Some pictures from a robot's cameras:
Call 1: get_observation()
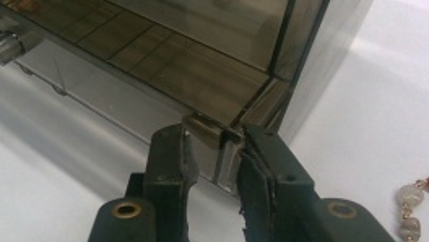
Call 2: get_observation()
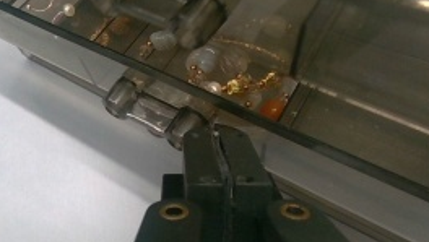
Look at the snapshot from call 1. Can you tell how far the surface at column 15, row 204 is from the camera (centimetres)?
Around 14.7 centimeters.
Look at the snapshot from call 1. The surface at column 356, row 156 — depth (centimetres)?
The surface at column 356, row 156 sits about 17.7 centimeters away.
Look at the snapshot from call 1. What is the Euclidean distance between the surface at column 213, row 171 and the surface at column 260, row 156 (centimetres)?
They're about 2.1 centimeters apart.
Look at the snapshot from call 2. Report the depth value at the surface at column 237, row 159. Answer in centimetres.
The surface at column 237, row 159 sits about 8.4 centimeters away.
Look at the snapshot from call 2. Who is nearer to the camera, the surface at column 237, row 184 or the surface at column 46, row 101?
The surface at column 237, row 184 sits closer.
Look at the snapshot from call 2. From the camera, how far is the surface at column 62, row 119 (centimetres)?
Its depth is about 17.7 centimeters.
